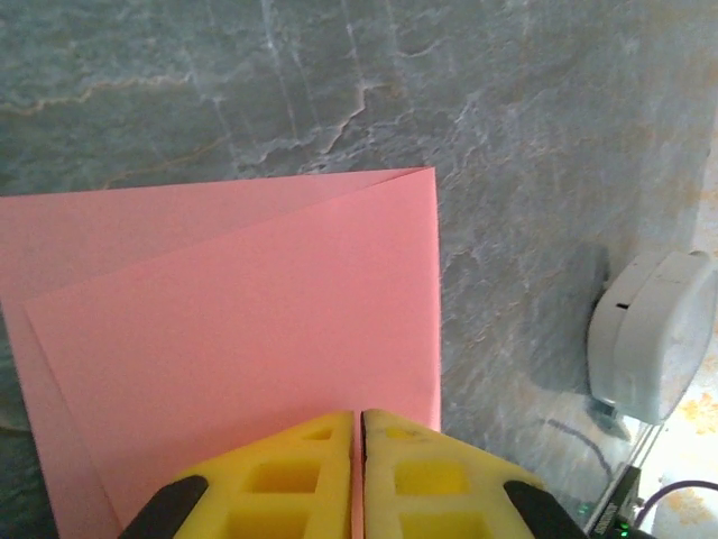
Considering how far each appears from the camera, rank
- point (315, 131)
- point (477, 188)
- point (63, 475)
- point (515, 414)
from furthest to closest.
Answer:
point (515, 414), point (477, 188), point (315, 131), point (63, 475)

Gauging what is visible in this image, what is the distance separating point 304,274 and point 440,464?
4.6 cm

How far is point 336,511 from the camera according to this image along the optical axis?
59mm

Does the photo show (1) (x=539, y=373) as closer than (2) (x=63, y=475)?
No

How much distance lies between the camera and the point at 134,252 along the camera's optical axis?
0.07 m

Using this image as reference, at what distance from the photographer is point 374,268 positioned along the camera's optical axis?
111 millimetres

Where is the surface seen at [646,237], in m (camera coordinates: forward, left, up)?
(0.333, -0.223, 0.025)

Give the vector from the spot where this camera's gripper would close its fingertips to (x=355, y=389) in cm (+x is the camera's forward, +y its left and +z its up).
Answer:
(1.9, 0.1, 0.5)

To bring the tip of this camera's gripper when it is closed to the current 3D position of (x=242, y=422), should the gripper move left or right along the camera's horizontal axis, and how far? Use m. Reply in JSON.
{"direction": "left", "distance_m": 0.024}

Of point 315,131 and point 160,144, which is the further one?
point 315,131

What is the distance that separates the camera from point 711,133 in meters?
0.48

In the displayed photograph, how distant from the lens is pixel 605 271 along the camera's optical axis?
26.6cm

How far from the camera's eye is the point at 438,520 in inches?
2.32

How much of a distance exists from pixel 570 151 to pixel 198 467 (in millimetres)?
194

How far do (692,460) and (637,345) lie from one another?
0.53 m

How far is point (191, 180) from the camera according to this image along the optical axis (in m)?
0.07

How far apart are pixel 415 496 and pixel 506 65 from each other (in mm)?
136

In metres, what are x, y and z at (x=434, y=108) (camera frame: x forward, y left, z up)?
(0.121, -0.022, 0.044)

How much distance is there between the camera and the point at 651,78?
0.27 metres

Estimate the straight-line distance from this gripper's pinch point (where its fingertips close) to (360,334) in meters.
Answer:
0.03

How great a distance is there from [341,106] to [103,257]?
0.188 feet

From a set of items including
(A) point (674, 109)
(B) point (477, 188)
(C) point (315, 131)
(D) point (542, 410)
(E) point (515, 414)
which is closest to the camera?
(C) point (315, 131)

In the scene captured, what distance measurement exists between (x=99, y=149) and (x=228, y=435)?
0.06 metres

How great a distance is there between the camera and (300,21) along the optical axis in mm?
86

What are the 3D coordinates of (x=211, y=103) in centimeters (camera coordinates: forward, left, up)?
(7.6, 2.5, 2.9)

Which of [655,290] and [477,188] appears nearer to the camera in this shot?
[477,188]

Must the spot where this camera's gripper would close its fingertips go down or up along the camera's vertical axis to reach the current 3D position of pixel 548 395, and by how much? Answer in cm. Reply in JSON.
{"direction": "down", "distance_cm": 3.0}
